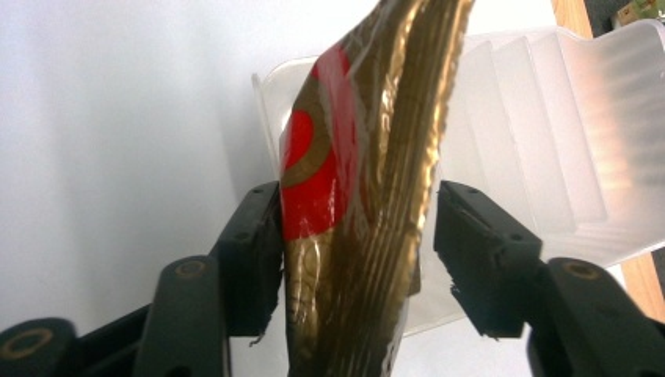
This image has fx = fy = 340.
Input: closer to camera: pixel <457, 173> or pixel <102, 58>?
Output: Pixel <102, 58>
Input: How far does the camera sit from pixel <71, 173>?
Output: 0.21 m
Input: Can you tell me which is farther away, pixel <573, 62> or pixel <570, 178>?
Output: Pixel <570, 178>
